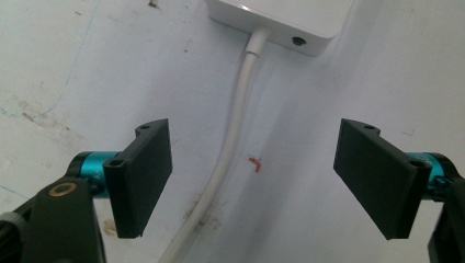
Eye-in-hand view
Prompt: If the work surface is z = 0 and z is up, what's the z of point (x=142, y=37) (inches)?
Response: Approximately 0.0 inches

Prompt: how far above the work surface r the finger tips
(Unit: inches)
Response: Approximately 2.0 inches

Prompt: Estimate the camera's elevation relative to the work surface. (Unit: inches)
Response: Approximately 6.5 inches

